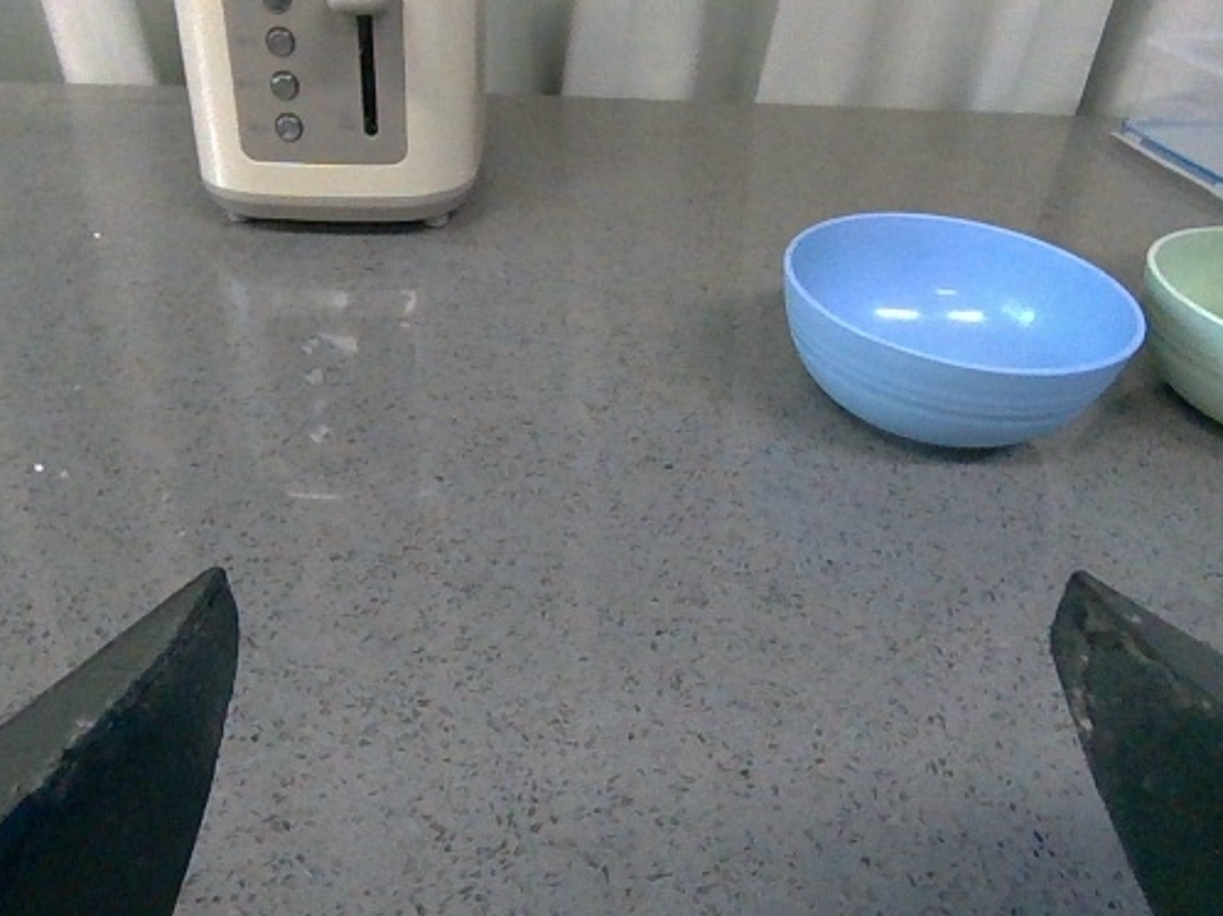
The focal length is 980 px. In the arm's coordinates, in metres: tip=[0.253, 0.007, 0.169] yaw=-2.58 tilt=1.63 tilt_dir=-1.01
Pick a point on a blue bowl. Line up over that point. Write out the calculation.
Blue bowl: pixel (951, 330)
Where the gripper would land: below the image
Gap right in the image ≈ 0.173 m
Gap up in the image ≈ 0.308 m
Image right, in the arm's axes = (cos(yaw), sin(yaw)) = (cos(-2.58), sin(-2.58)) = (-0.846, -0.533)
Image up, in the arm's axes = (-sin(yaw), cos(yaw)) = (0.533, -0.846)
Move = gap right * image right + gap up * image up = 0.173 * (-0.846, -0.533) + 0.308 * (0.533, -0.846) = (0.018, -0.353) m
Goal = tip + move = (0.253, 0.007) + (0.018, -0.353) = (0.271, -0.346) m
Distance to move = sqrt(0.018^2 + (-0.353)^2) = 0.353 m
Lined up before the move (within 0.02 m)? 0.353 >= 0.02, so no
